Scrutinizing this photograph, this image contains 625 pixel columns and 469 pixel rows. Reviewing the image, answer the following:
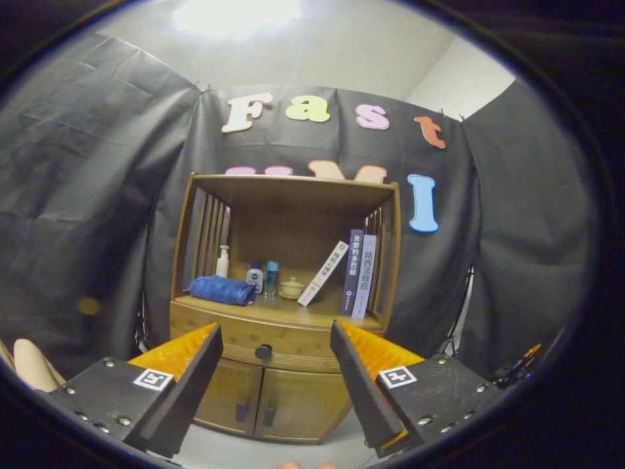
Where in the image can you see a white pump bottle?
[222, 261]

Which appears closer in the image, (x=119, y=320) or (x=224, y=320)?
(x=224, y=320)

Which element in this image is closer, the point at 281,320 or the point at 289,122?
the point at 281,320

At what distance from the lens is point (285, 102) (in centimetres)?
99.7

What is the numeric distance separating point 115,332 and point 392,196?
1.142 metres

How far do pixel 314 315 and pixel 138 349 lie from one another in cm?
90.7

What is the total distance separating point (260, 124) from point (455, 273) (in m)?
1.301

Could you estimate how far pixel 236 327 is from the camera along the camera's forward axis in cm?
42.1

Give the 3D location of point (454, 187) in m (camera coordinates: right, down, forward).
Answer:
(0.772, -0.290, 0.937)

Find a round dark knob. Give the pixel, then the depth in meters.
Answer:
(263, 351), 0.378 meters

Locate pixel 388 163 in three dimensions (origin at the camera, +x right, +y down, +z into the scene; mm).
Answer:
(370, -386, 928)

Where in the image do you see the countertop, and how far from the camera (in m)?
(281, 315), 0.491 m

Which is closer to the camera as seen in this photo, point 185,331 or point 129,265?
point 185,331

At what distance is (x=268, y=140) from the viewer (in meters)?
0.937

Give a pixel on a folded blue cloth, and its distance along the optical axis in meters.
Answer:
(222, 290), 0.511 meters

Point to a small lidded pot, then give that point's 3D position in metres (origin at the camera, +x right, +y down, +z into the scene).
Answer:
(291,288), at (-0.065, 0.203, 0.689)

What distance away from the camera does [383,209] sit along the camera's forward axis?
23.76 inches

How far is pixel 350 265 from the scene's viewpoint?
22.75 inches

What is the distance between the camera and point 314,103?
3.259 ft

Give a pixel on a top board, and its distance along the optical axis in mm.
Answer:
(294,189), 579 mm

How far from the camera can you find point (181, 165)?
0.850m

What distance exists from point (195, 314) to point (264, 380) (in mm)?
255

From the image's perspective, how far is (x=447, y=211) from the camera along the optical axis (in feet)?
2.981
